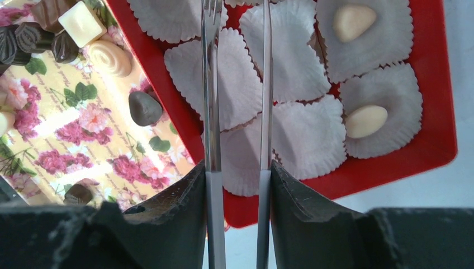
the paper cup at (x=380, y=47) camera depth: 199 mm
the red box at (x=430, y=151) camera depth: 207 mm
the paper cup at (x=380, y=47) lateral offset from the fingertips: right: 119 mm
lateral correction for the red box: right
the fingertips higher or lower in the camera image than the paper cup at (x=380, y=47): lower
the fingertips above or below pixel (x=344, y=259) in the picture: above
